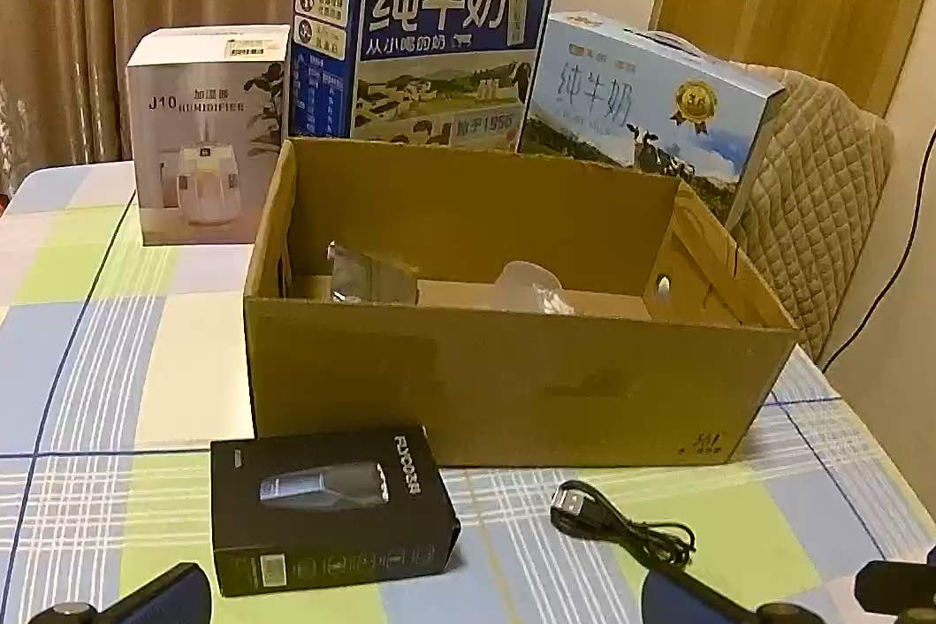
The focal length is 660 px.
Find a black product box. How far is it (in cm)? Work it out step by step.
Pixel: (324, 510)
Edge pixels: (212, 520), (449, 501)
Apparent span = sqrt((449 - 212)^2 + (520 - 501)^2) = 238 px
Physical span: about 12.3 cm
Depth = focal length * physical span / apparent span = 660 * 12.3 / 238 = 34.1 cm
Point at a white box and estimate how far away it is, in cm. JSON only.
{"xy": [207, 87], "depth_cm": 46.3}
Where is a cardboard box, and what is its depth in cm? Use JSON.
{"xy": [668, 358], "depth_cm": 36.4}
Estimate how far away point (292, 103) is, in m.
0.522
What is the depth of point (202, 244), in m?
0.568
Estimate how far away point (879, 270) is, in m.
0.899
